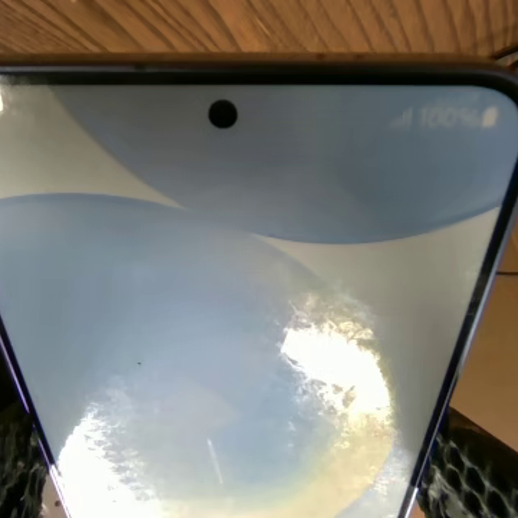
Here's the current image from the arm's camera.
Straight-line range from the fingertips to the phone @ <233, 220>: 0.05 m.
